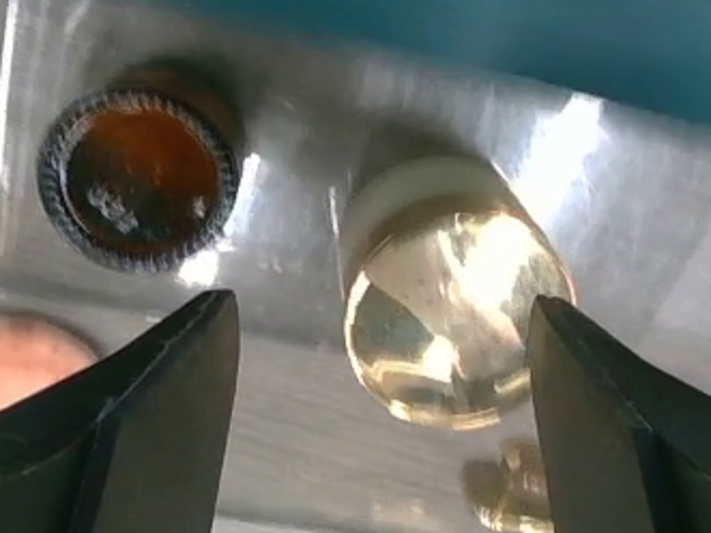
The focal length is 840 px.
Prompt: Sliding the dark ridged jar @ (138, 175) toward the pale bottle @ (443, 289)? Push it left or right, as the camera sees it?
Response: right

Prompt: If the dark ridged jar @ (138, 175) were nudged slightly rightward in the image, would it get farther sideways from the pale bottle @ (443, 289)?
Response: no

